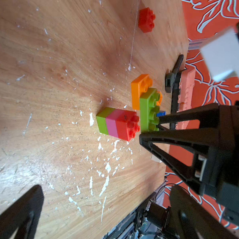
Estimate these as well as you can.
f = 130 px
How far should the end effector advance along its axis to be level with the red brick @ (146, 19)?

10.5 inches

Does the red brick @ (146, 19) lie on the left-hand or right-hand side of the gripper?

Right

How far up or down in the gripper frame must the TCP shift to be aligned with the red brick @ (146, 19)?

Up 5.1 inches

